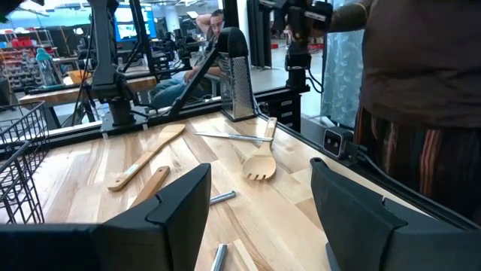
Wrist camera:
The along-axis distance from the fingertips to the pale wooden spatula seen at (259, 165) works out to 31.4 cm.
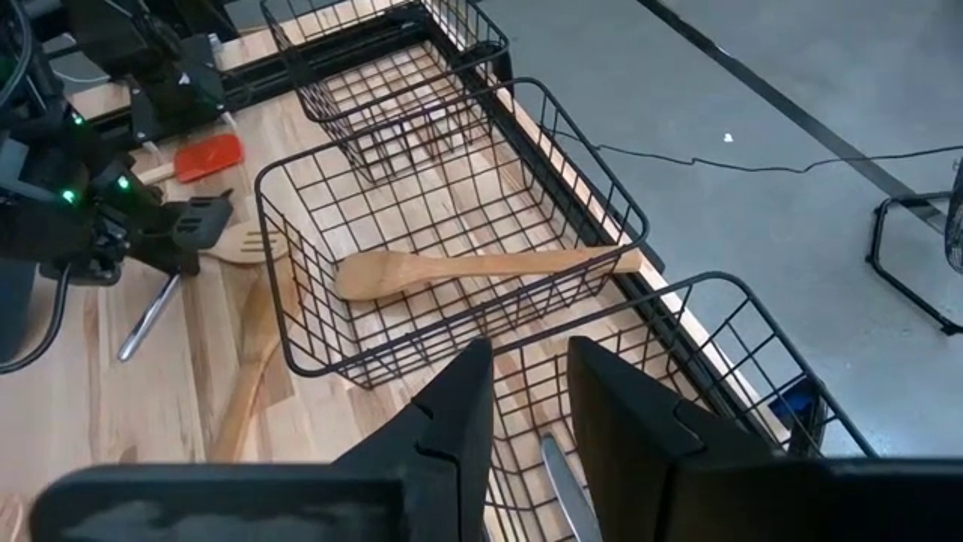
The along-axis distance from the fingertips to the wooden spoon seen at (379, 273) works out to 36.0 cm.
